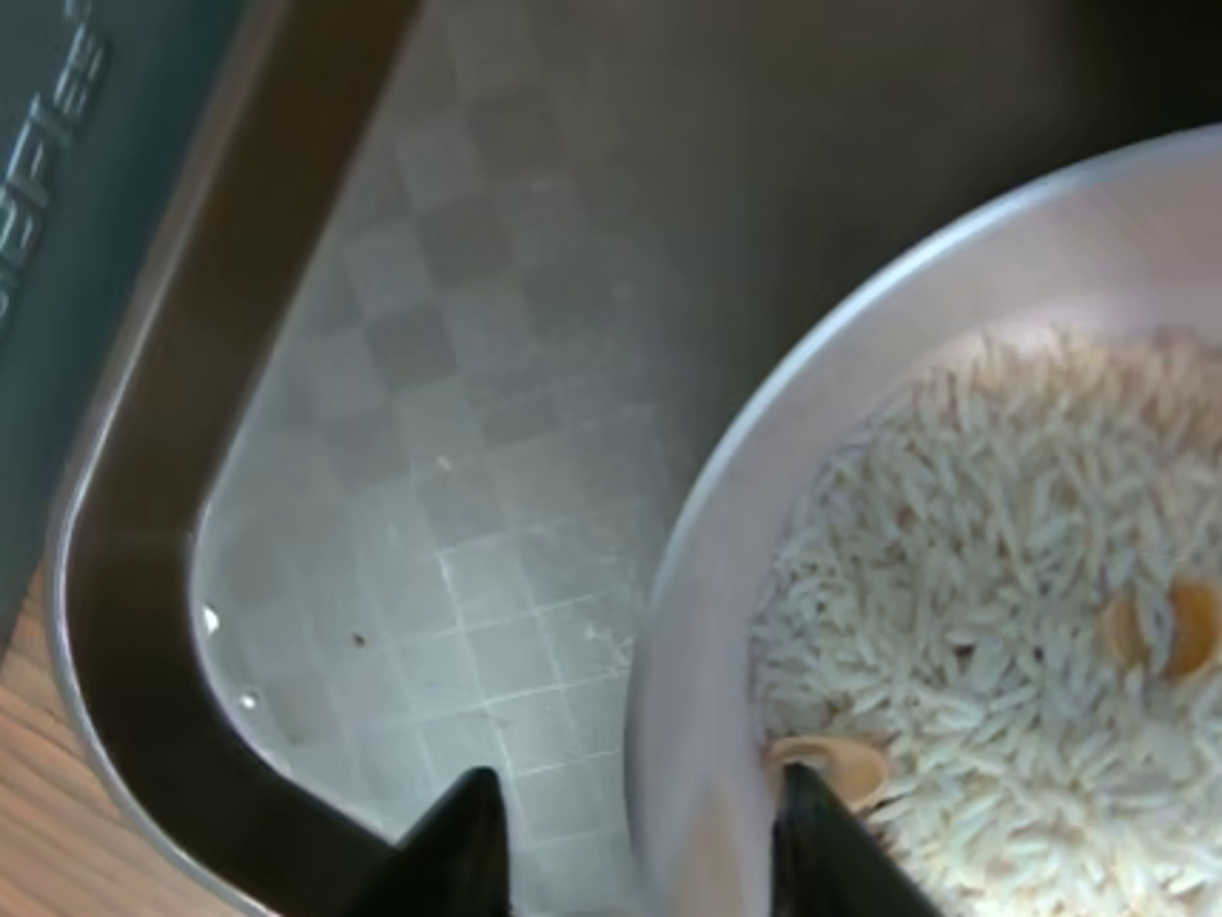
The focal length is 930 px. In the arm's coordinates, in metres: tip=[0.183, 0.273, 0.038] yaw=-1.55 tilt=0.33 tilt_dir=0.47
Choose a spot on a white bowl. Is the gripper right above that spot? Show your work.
White bowl: at (710, 710)
Going straight down, the gripper lands at: (641, 807)
Offset right in the image: about 0.006 m
Offset up in the image: about 0.007 m
Image right, in the arm's axes = (cos(yaw), sin(yaw)) = (cos(-1.55), sin(-1.55)) = (0.021, -1.000)
Image up, in the arm's axes = (-sin(yaw), cos(yaw)) = (1.000, 0.021)
Move = offset right * image right + offset up * image up = 0.006 * (0.021, -1.000) + 0.007 * (1.000, 0.021) = (0.007, -0.006) m
New position = tip + move = (0.183, 0.273) + (0.007, -0.006) = (0.190, 0.267) m
Distance to move = sqrt(0.007^2 + (-0.006)^2) = 0.009 m
Lined up (within 0.02 m)? 0.009 < 0.02, so yes
